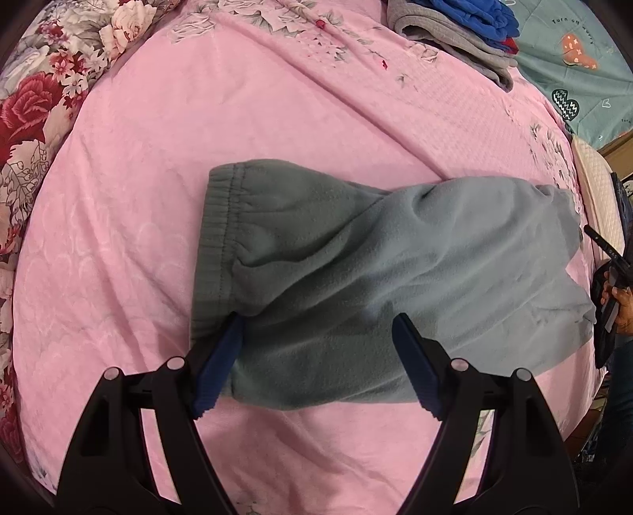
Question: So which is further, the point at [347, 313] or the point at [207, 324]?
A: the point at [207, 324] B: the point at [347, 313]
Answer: B

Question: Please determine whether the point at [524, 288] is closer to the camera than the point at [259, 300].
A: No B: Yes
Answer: A

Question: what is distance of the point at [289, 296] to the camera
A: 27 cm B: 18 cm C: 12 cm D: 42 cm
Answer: C

